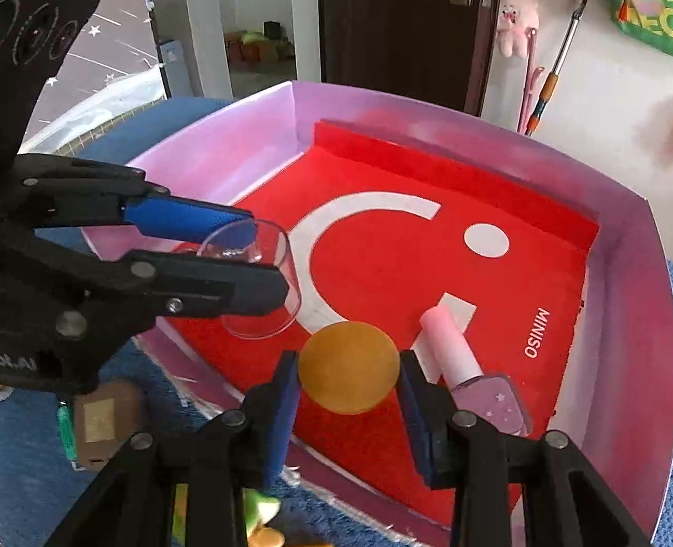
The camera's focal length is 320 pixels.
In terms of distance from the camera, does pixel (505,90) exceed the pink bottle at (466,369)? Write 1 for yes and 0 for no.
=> 1
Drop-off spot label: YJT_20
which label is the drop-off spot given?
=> YJT_20
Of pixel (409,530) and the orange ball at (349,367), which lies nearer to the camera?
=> The nearer one is pixel (409,530).
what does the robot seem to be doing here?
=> Handling small objects with two grippers
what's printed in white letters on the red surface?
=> It has the word MINISO printed in white.
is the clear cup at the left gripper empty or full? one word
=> Empty
